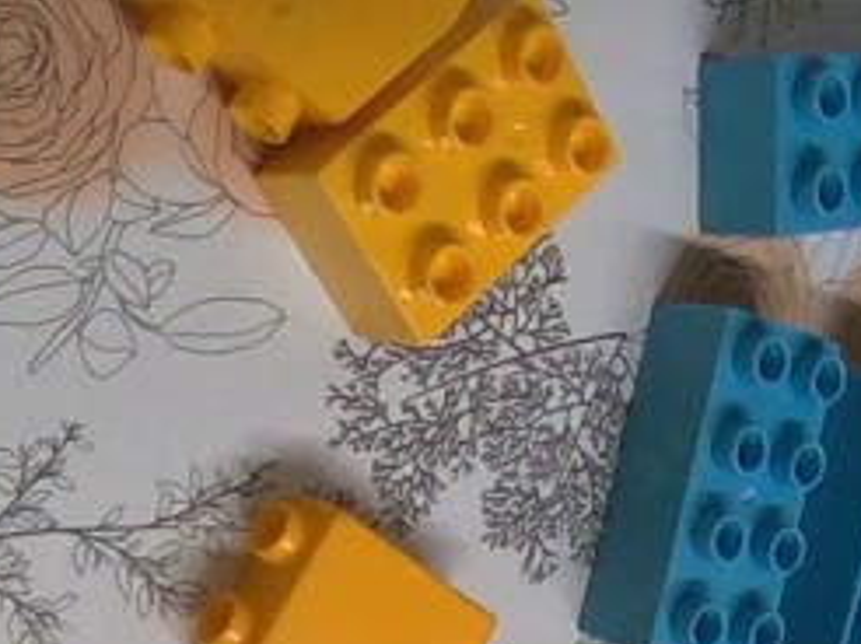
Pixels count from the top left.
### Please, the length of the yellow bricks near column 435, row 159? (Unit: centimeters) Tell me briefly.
5.1 cm or so.

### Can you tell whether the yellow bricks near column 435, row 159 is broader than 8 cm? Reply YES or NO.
NO

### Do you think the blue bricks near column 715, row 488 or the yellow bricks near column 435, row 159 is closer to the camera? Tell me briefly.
Going with the yellow bricks.

